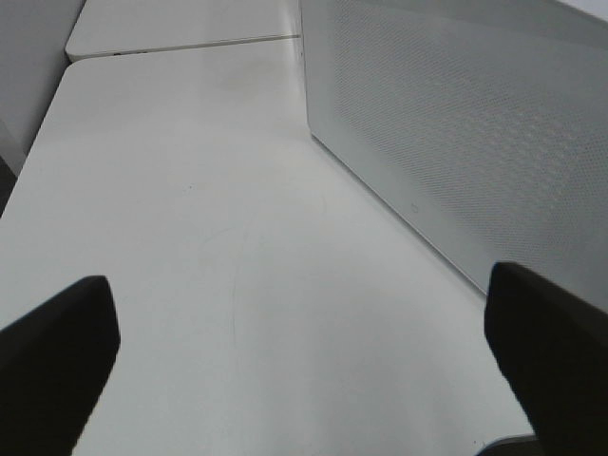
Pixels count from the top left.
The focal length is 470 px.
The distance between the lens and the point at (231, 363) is 375 mm.
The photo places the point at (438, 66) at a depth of 324 mm.
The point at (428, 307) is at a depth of 394 mm.
